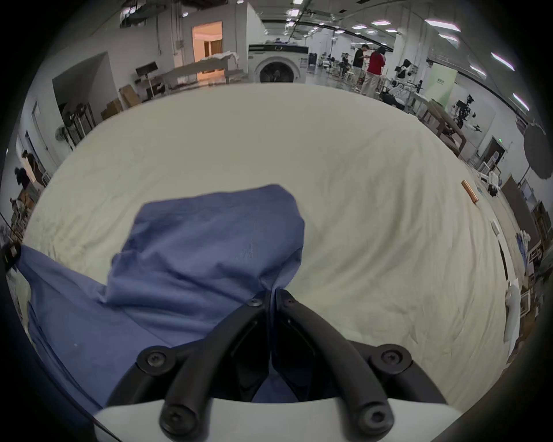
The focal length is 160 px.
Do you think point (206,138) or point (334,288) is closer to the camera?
point (334,288)
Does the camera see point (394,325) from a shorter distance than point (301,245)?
yes
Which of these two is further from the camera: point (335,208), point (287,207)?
point (287,207)
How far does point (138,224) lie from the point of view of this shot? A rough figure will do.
approx. 18 cm
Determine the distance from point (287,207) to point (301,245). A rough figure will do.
approx. 5 cm
